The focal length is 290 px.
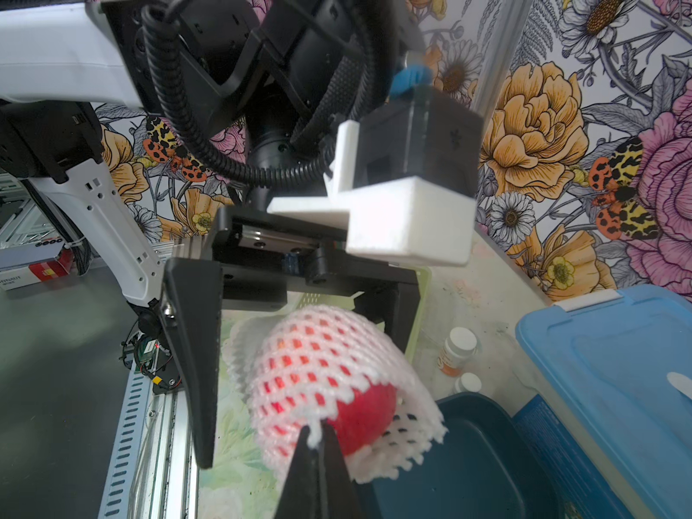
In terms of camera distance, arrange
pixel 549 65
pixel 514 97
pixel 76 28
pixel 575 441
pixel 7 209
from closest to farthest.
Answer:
pixel 76 28 < pixel 575 441 < pixel 549 65 < pixel 514 97 < pixel 7 209

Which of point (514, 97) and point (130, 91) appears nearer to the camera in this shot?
point (130, 91)

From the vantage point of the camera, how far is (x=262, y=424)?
9.9 centimetres

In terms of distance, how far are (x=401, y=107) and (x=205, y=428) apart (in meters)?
0.131

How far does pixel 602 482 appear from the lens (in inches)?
13.11

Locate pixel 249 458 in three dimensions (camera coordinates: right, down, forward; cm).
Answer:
(-14.5, 27.5, 40.8)

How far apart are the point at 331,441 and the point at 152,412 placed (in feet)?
1.677

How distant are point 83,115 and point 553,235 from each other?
822mm

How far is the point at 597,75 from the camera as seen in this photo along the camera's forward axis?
1.818 feet

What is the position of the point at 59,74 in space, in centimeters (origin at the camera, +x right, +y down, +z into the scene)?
(-22.8, -13.8, 21.4)

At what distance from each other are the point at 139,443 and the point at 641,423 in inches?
24.71

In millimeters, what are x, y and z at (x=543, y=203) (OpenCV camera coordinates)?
(420, -111, 677)

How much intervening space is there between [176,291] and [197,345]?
22 mm

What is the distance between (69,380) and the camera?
1.516 ft

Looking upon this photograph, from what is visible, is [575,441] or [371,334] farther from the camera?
[575,441]

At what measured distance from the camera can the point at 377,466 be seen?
4.34 inches

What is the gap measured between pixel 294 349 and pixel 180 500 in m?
0.433

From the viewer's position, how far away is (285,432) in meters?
0.093

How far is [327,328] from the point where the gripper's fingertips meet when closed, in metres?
0.035

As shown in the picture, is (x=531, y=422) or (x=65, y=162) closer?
(x=65, y=162)

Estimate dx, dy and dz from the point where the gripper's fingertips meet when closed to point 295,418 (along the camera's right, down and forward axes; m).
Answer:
(-0.008, -0.005, 0.001)

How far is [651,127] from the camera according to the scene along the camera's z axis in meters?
0.500

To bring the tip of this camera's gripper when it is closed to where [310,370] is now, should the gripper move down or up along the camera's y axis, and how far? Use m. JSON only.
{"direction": "up", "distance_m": 0.017}

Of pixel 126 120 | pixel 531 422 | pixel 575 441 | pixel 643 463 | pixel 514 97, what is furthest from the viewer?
pixel 514 97

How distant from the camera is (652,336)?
1.278 ft

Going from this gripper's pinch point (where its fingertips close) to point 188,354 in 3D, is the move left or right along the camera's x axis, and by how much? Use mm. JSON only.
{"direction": "left", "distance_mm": 56}

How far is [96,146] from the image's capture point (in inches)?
12.42
